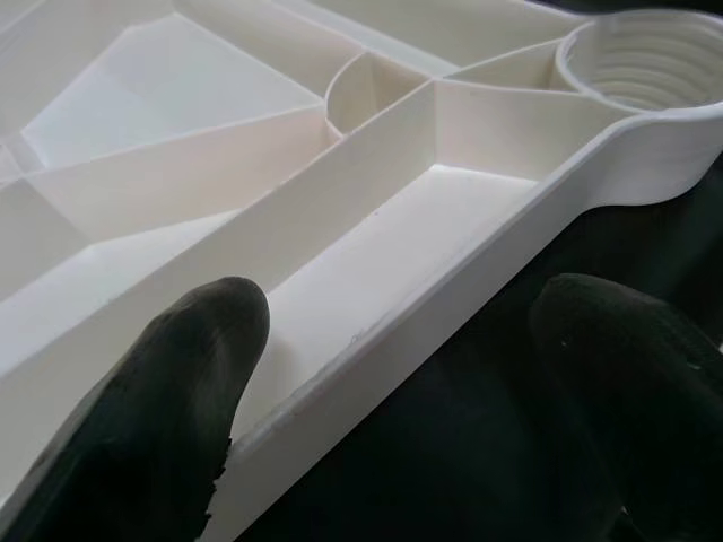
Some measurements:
**Is point (295, 137) out past 29 cm from the camera?
[A] No
[B] Yes**
A

**From the camera's point of view, is point (196, 330) or point (524, 52) farther away?
[A] point (524, 52)
[B] point (196, 330)**
A

**For this image, determine the depth of point (408, 444).
[A] 6.5 cm
[B] 12.2 cm**
B

**What's the depth of point (646, 444) in this frame?
[A] 13.0 cm
[B] 25.8 cm
[C] 6.5 cm**
C

**I need to know which is nearer the camera, point (160, 246) or point (202, 291).
[A] point (160, 246)
[B] point (202, 291)**
B

**Measure how far point (160, 246) and point (202, 291) are from each other.
[A] 18.9 cm
[B] 10.2 cm**
B

